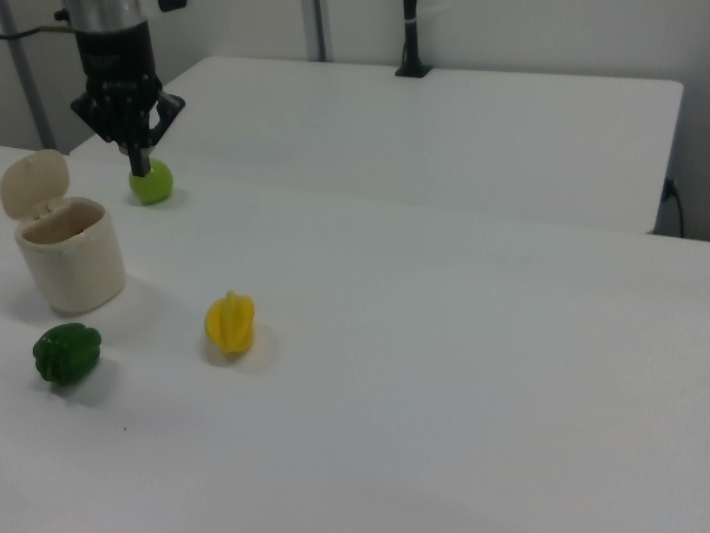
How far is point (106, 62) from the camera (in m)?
0.784
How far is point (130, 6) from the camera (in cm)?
76.0
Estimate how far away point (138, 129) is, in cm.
84.4
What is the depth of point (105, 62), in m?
0.784
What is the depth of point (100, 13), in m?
0.749
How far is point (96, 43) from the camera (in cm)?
77.3
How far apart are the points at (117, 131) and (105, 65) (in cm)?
9.2
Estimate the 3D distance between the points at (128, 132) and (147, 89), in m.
0.075
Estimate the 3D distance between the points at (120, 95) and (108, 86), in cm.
1.6
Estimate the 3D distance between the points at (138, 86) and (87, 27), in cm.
8.6
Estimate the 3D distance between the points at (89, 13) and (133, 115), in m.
0.125
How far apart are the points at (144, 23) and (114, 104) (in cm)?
9.3
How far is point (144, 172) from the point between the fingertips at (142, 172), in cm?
1.0
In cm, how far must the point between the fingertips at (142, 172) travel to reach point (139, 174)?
1.2
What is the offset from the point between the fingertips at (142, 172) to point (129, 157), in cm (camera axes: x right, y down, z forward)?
-1.0, -1.6, -2.1
